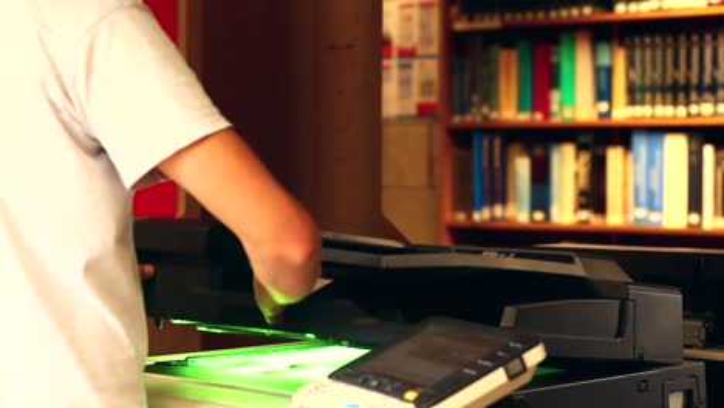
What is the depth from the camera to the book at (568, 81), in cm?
396.7
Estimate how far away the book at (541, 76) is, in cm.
402.0
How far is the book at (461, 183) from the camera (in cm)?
422.3
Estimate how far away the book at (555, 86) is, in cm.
399.4
